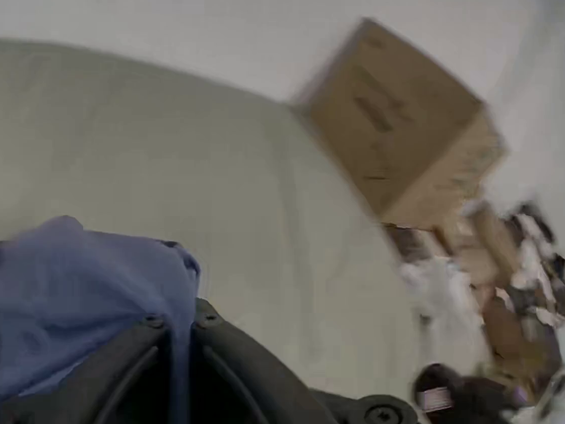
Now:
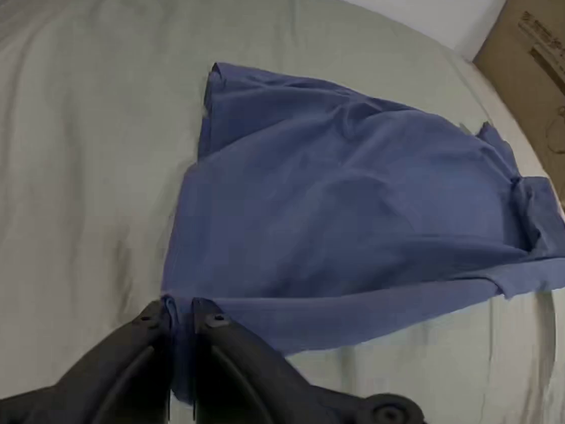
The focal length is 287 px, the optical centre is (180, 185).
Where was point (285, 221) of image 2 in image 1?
[32, 223]
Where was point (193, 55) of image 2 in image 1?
[21, 131]
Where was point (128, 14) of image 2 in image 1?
out of view
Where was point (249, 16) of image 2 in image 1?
[73, 98]
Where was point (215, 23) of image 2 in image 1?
[46, 106]
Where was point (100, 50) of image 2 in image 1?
out of view
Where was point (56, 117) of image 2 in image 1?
out of view
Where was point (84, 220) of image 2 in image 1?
out of view
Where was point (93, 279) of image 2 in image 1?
out of view
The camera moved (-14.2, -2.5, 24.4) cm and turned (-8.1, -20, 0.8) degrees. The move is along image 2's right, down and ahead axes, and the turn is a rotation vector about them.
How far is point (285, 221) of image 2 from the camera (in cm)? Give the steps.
Same point in image 1: (32, 223)
Lens distortion: too large to triangulate
Estimated depth: about 18.6 cm
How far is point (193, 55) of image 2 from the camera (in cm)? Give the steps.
Same point in image 1: (21, 131)
Lens distortion: too large to triangulate
Estimated depth: about 31.2 cm
